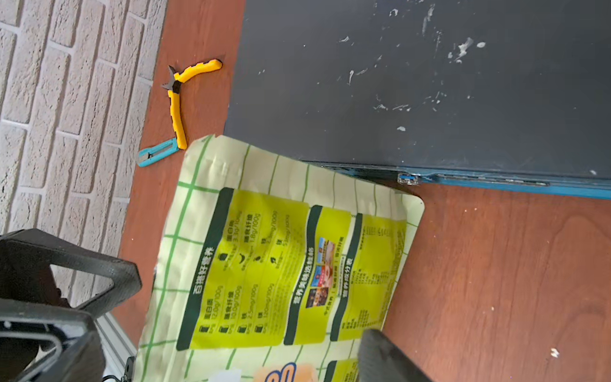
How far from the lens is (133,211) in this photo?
1.993 feet

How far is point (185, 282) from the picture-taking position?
138 mm

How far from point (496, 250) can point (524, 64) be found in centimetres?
11.7

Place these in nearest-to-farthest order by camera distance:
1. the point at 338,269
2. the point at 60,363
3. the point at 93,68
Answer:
the point at 60,363 < the point at 338,269 < the point at 93,68

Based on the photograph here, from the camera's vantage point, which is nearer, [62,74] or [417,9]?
[417,9]

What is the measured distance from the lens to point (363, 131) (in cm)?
28.3

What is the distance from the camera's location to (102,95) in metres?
0.601

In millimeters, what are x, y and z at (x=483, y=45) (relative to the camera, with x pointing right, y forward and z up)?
(116, 242, 93)

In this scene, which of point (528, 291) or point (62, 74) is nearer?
point (528, 291)

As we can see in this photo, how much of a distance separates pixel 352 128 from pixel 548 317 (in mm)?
171

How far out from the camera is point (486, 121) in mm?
235

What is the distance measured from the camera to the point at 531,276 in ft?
0.820

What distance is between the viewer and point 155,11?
0.672 metres

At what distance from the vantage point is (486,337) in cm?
25.9

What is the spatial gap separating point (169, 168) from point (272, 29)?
309 mm

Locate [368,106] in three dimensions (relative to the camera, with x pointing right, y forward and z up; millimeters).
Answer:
(49, 283, 67)

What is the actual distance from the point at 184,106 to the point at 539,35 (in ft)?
1.570

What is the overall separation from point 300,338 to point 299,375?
0.078 ft

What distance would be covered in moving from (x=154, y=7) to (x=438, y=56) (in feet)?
2.249

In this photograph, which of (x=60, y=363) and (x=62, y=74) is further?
(x=62, y=74)

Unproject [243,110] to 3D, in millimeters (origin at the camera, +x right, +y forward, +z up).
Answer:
(-77, 373, 91)

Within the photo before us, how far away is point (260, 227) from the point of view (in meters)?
0.158

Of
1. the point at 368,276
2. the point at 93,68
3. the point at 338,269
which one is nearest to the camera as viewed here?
the point at 338,269
